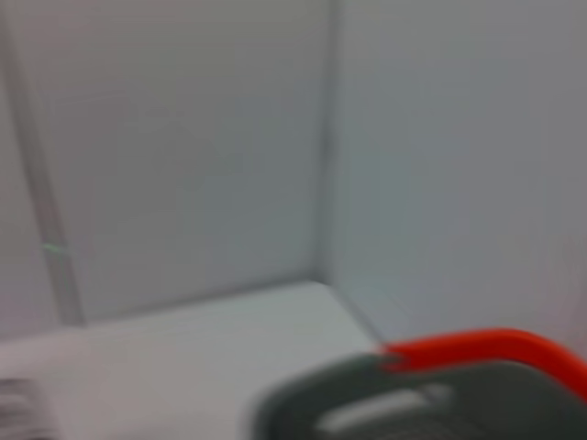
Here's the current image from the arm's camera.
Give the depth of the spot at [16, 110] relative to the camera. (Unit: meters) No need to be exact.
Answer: Somewhere near 0.55 meters.
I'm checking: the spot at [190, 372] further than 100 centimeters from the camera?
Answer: no
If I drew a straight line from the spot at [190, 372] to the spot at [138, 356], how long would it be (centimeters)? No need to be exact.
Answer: It's about 7 centimeters.
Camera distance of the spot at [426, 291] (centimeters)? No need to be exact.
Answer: It's 65 centimeters away.
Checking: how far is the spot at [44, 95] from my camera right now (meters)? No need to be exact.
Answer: Roughly 0.55 meters from the viewpoint.
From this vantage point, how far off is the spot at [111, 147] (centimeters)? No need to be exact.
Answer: About 60 centimeters from the camera.
